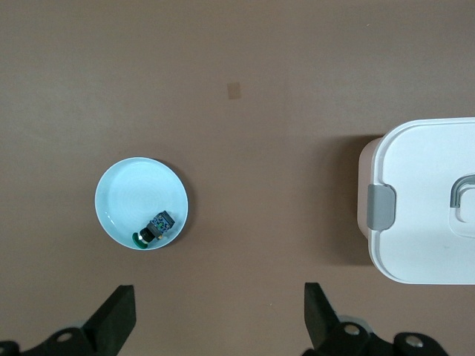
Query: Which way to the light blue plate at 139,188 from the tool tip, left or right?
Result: Left.
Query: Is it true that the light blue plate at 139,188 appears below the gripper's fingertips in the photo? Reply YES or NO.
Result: NO.
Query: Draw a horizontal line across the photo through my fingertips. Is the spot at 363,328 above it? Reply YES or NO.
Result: NO.
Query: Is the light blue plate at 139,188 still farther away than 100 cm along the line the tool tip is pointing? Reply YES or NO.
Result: NO
